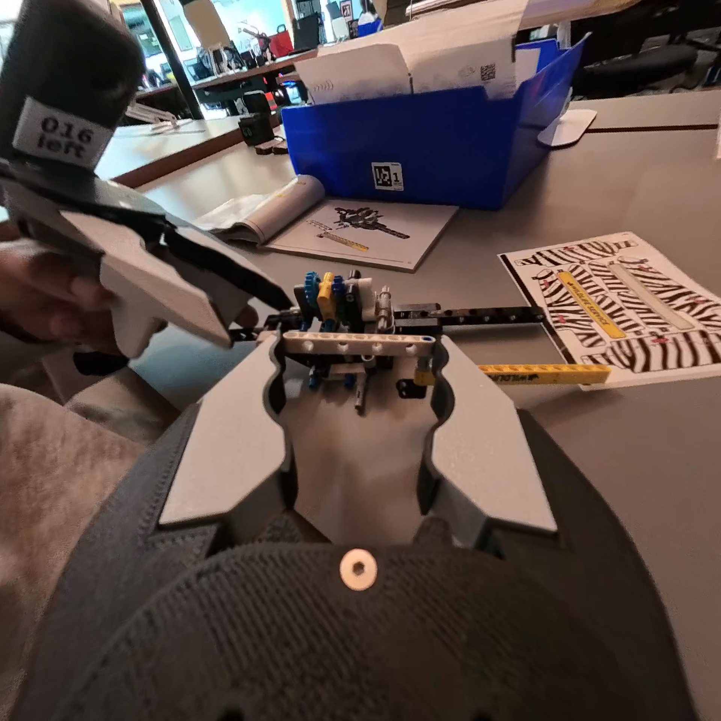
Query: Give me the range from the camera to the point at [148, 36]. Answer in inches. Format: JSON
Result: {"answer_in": 144.2}
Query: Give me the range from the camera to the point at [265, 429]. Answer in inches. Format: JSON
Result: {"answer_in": 3.2}
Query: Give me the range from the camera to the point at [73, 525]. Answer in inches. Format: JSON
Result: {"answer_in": 5.0}
